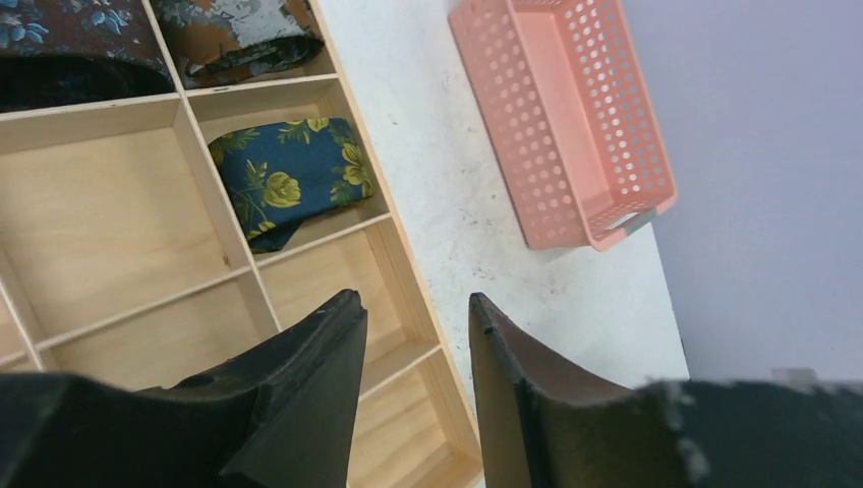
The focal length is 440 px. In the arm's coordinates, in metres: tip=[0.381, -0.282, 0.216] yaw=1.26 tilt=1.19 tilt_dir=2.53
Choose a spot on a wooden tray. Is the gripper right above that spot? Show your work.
Wooden tray: at (141, 295)
Where the gripper would land: (266, 318)
Error right in the picture ~ -0.068 m
Error up in the picture ~ 0.013 m
Picture right, in the arm's axes = (cos(yaw), sin(yaw)) = (cos(1.26), sin(1.26)) = (0.306, 0.952)
Picture up, in the arm's axes = (-sin(yaw), cos(yaw)) = (-0.952, 0.306)
Move = error right * picture right + error up * picture up = -0.068 * (0.306, 0.952) + 0.013 * (-0.952, 0.306) = (-0.033, -0.061) m
Goal = tip + move = (0.381, -0.282) + (-0.033, -0.061) = (0.348, -0.343) m
Distance to move = sqrt((-0.033)**2 + (-0.061)**2) = 0.069 m
Lined up (within 0.02 m)? 0.069 >= 0.02, so no
